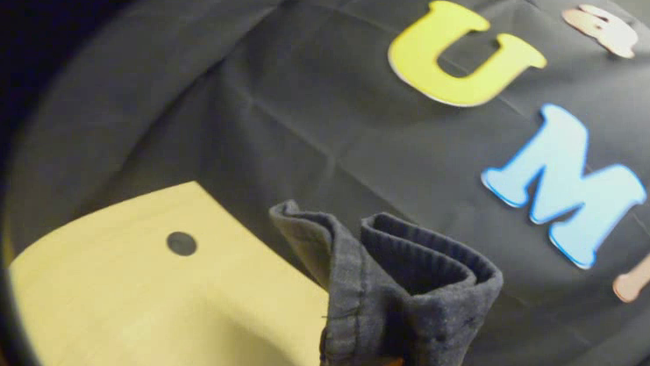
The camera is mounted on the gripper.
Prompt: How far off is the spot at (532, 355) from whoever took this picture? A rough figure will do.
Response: approximately 46 centimetres

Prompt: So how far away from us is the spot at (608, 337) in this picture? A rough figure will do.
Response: approximately 35 centimetres

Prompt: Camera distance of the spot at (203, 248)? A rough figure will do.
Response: approximately 45 centimetres

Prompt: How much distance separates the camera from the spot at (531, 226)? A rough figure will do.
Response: approximately 48 centimetres

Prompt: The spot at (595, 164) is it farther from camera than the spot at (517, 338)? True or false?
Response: false

